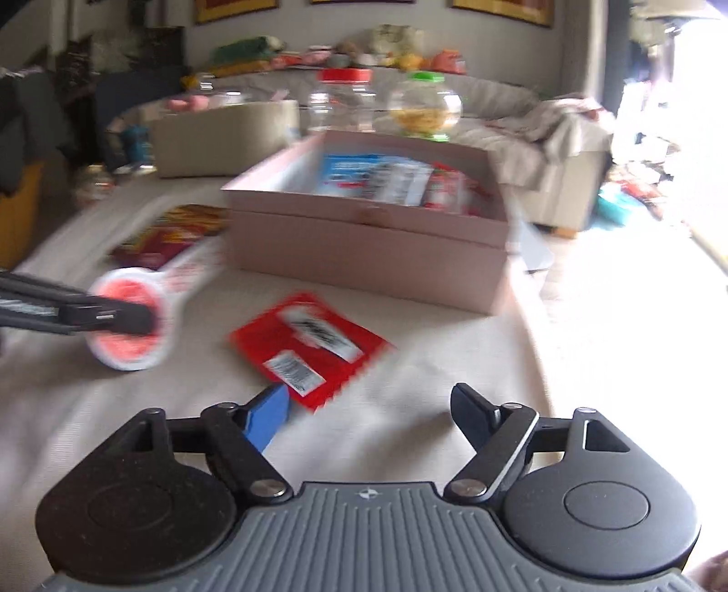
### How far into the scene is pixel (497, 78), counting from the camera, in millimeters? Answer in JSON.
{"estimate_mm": 1726}

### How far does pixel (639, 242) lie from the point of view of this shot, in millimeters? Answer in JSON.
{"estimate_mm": 1704}

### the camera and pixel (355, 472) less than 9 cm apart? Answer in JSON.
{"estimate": false}

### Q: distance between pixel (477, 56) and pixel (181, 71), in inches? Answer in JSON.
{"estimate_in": 82.9}

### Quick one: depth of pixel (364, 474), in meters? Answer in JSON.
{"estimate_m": 0.133}

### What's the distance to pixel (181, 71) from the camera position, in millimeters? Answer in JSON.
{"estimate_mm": 1771}

